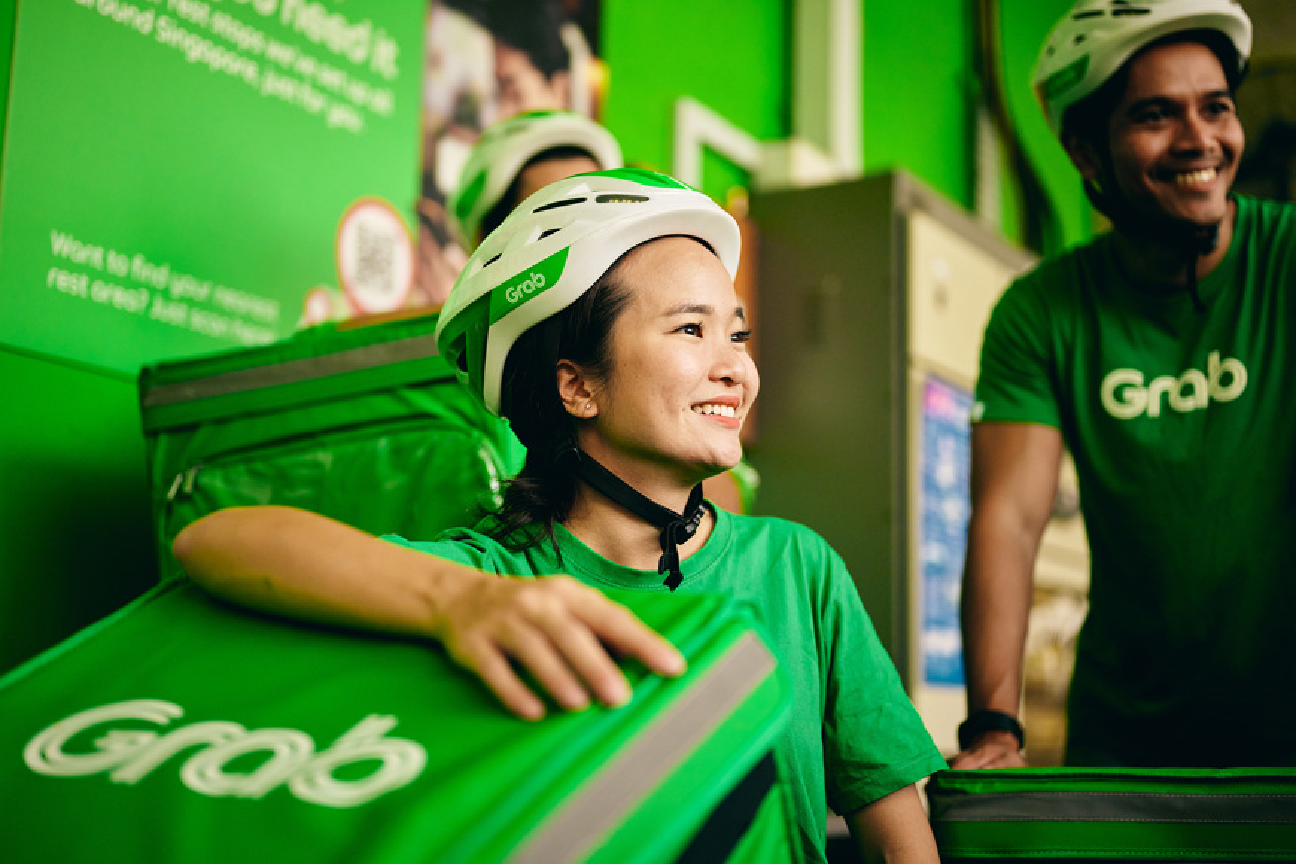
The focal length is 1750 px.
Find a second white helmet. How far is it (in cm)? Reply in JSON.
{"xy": [514, 158], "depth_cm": 216.3}
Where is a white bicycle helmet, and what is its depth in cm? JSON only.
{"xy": [565, 261], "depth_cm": 149.0}
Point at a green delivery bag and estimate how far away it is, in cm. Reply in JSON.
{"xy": [324, 432], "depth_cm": 180.5}
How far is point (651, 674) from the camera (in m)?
1.028
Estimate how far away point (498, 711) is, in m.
1.043
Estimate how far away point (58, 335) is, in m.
2.029
